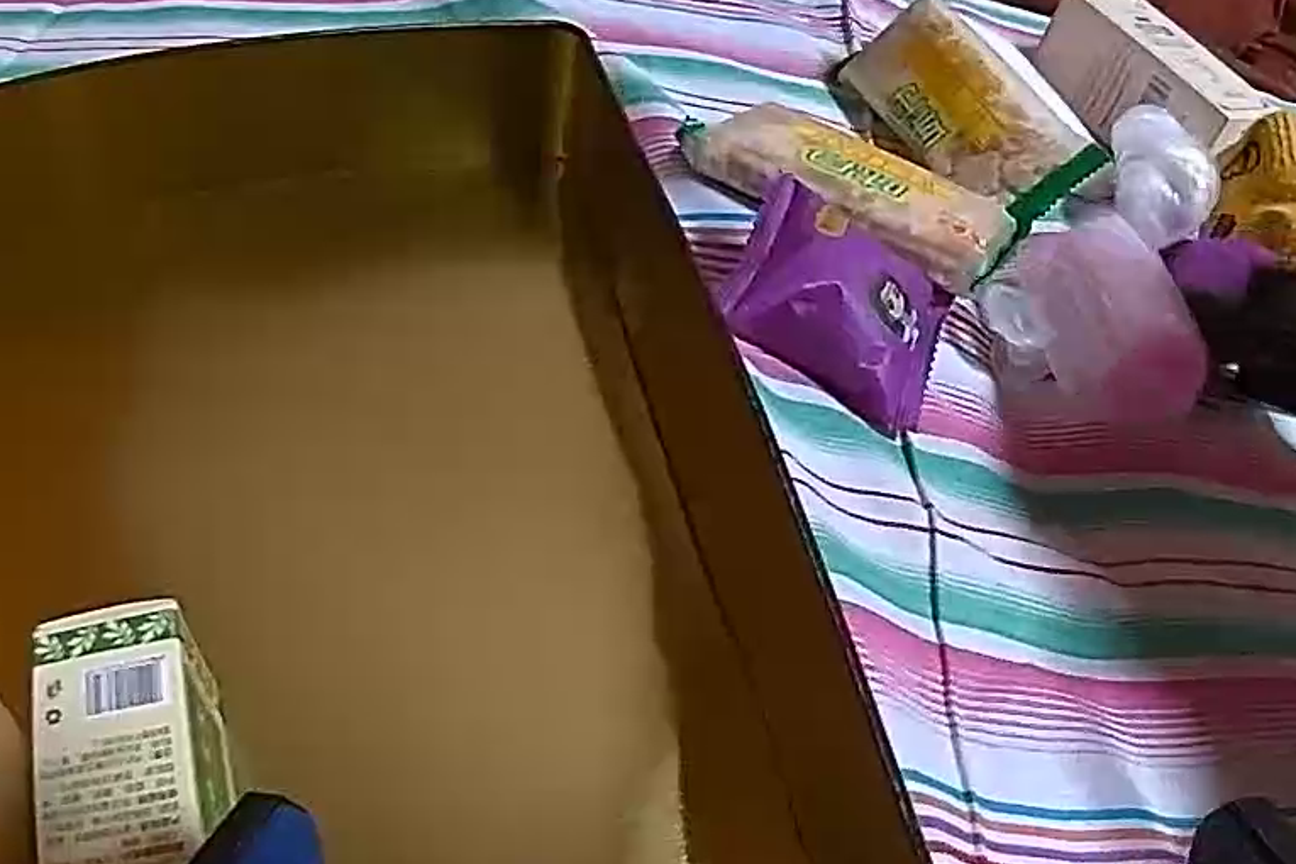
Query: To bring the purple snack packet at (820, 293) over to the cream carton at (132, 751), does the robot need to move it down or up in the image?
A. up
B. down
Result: B. down
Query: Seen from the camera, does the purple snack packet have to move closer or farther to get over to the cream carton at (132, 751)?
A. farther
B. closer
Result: B. closer
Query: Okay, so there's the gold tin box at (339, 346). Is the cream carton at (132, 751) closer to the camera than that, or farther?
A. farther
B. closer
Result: B. closer
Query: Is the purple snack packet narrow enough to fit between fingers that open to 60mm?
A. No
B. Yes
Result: B. Yes
